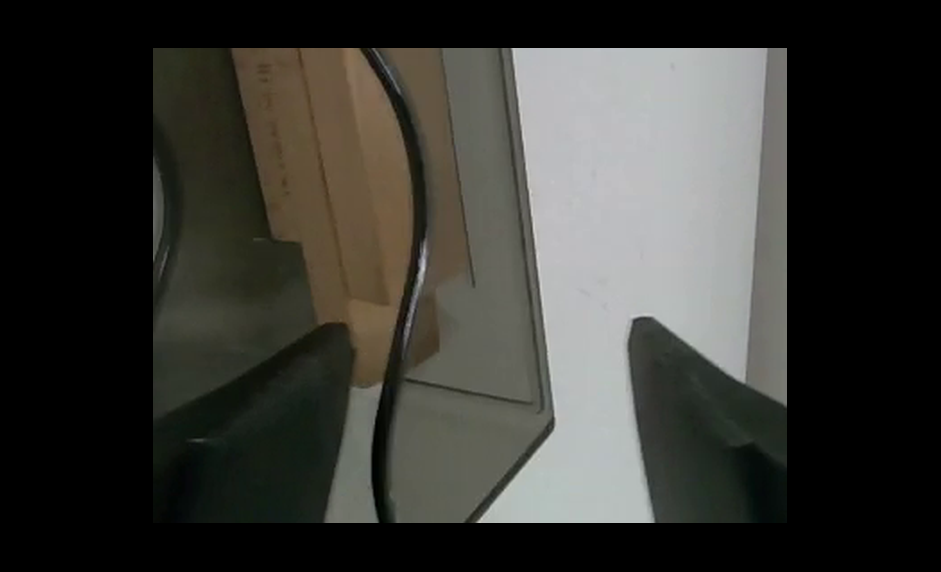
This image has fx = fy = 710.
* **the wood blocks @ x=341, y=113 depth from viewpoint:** 0.16 m
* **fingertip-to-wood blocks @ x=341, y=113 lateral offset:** Left by 0.03 m
